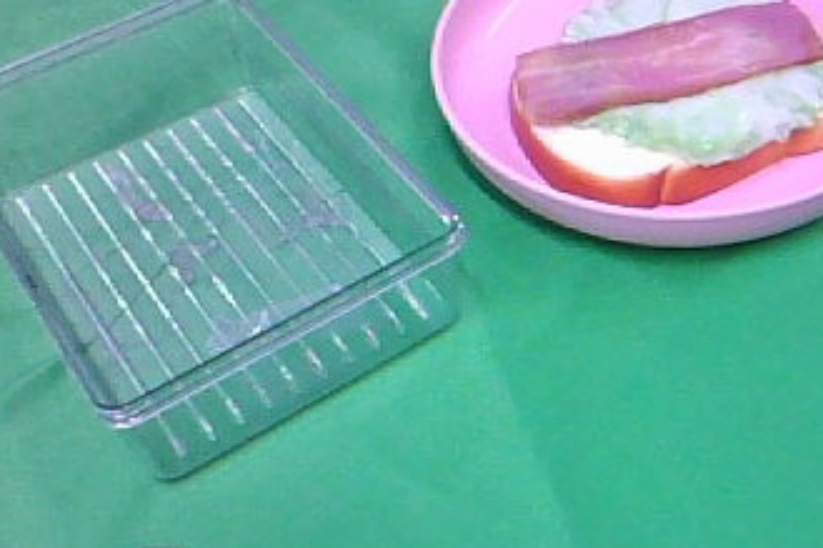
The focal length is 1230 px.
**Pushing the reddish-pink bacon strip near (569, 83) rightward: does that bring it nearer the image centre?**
no

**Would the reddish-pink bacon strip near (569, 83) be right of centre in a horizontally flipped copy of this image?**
no

